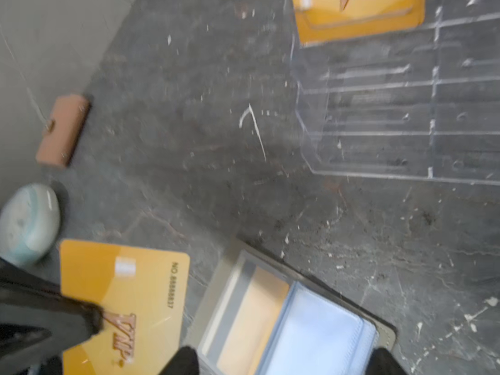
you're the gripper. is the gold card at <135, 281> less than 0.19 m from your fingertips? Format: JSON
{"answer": true}

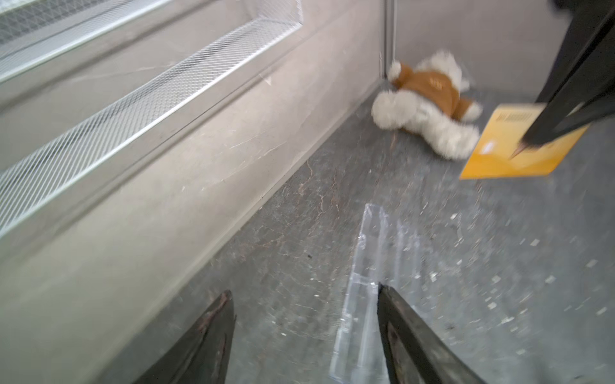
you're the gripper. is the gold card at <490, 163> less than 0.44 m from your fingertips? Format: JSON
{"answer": true}

